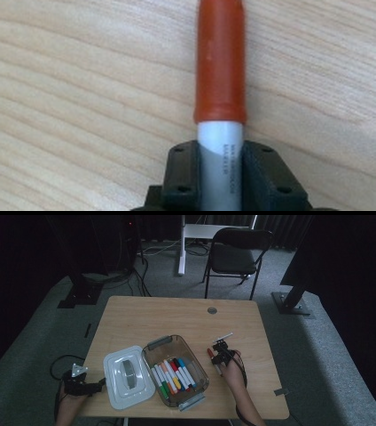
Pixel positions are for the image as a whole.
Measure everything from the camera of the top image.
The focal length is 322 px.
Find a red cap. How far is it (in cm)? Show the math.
Pixel: (220, 67)
Opposite edges: (196, 51), (244, 51)
Size in pixels = 244 - 196 = 48 px
True size: about 1.3 cm
Distance from the camera = focal length * true size / size in pixels = 322 * 1.3 / 48 = 8.7 cm
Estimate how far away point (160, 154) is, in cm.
11.6
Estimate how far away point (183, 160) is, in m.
0.086
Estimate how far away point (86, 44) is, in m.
0.121
